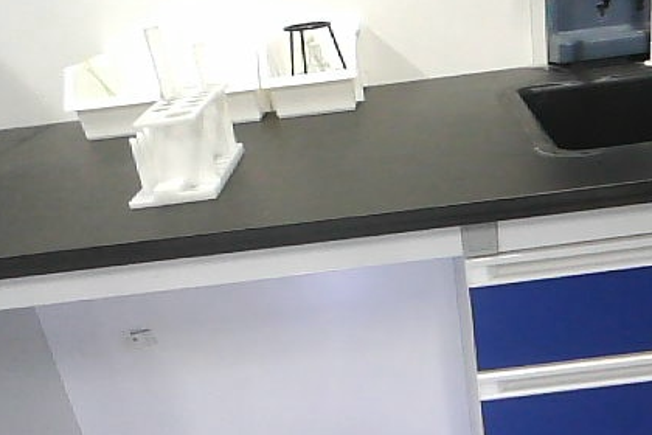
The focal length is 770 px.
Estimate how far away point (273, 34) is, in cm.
135.2
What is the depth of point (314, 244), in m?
0.79
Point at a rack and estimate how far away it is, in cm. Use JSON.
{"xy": [180, 145], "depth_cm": 89.7}
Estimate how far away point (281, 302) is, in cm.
124.0
